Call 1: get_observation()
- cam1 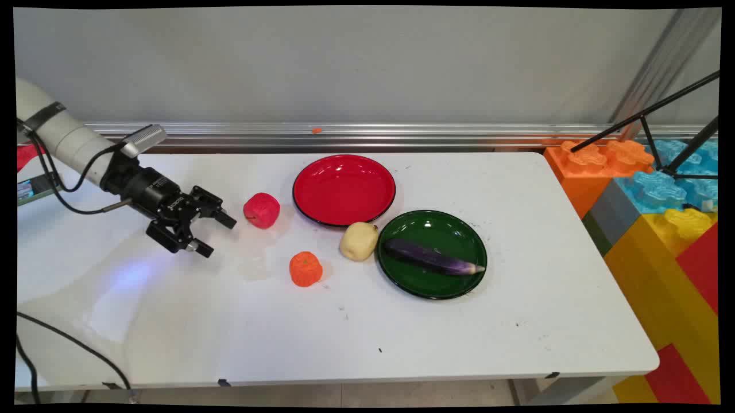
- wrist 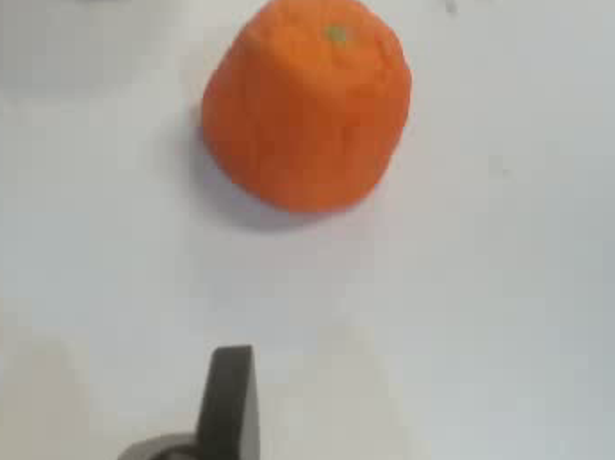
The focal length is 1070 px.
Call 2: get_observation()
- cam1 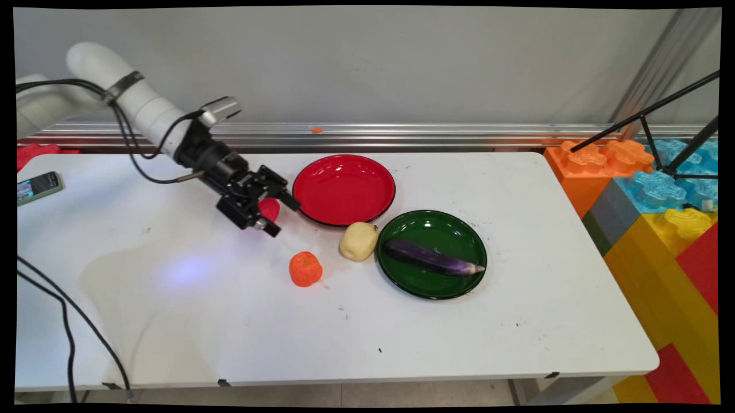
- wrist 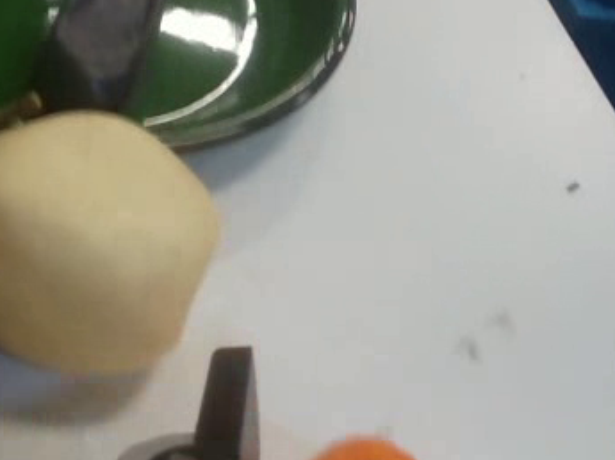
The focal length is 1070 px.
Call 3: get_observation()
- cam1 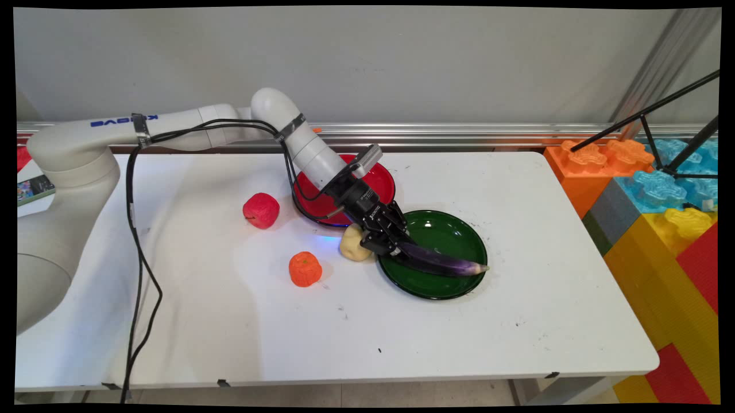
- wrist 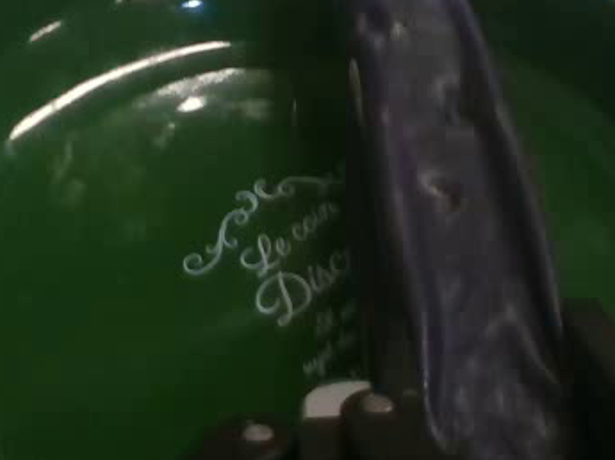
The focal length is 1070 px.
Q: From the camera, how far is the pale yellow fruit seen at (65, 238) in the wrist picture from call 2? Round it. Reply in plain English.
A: I'd estimate 0.29m.
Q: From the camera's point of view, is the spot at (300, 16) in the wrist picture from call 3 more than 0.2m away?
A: Yes.
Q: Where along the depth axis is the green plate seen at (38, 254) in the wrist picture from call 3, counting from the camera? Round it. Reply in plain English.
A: Looks like 0.24m.
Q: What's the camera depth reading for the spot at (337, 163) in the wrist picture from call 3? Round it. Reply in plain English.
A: Around 0.27m.
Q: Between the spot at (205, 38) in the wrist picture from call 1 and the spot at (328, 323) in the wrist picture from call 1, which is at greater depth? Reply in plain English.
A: The spot at (205, 38) in the wrist picture from call 1 sits farther back.
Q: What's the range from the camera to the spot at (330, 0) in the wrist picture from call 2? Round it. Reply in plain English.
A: 0.44m, roughly.
